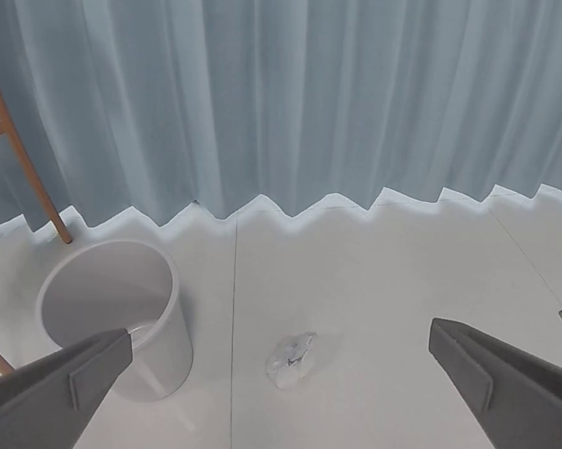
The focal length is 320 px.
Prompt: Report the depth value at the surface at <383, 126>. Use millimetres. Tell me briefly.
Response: In this image, the depth of the surface at <383, 126> is roughly 711 millimetres.

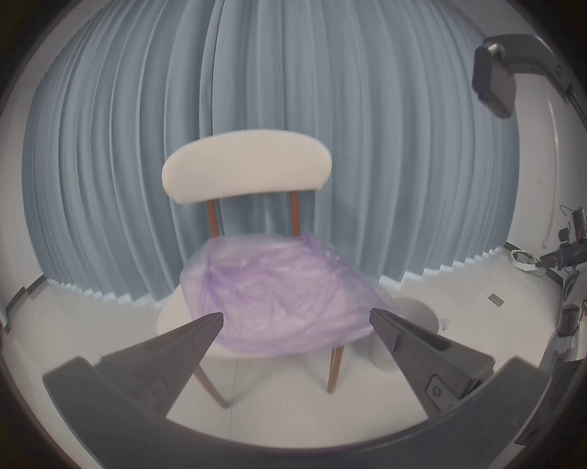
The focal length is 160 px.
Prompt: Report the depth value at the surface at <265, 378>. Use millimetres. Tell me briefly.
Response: In this image, the depth of the surface at <265, 378> is roughly 463 millimetres.

